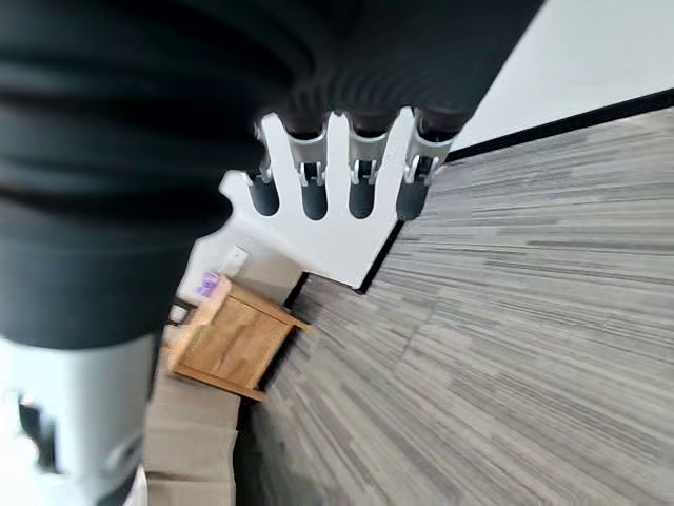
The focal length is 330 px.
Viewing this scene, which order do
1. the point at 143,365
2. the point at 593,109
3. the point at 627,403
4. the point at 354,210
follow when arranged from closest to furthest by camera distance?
the point at 143,365 < the point at 354,210 < the point at 627,403 < the point at 593,109

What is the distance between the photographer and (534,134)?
92.7 centimetres

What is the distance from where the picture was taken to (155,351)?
0.249ft

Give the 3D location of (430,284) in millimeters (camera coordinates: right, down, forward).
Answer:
(326, 42, 979)

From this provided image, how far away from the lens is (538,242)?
766 millimetres

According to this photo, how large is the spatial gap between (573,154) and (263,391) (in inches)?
52.46

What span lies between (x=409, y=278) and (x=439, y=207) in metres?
0.284

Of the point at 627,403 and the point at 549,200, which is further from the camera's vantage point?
the point at 549,200

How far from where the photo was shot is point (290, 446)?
1.090m

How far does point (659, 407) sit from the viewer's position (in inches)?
18.39

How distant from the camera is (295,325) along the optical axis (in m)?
1.507

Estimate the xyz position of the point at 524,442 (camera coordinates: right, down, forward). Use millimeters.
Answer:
(362, 305, 584)

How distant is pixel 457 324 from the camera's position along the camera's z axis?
2.719ft

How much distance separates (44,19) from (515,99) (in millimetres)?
1065

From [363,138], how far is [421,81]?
0.067 m

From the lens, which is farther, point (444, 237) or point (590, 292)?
point (444, 237)

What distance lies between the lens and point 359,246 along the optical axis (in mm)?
1193

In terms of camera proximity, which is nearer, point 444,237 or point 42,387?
point 42,387

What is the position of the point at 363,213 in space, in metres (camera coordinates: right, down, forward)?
(0.024, -0.031, 0.180)

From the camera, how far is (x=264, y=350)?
4.371 feet

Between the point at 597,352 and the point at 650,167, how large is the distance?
39.7 cm

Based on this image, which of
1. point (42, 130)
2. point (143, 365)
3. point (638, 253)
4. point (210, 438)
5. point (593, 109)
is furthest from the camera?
point (210, 438)

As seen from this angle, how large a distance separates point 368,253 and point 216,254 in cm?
74.7
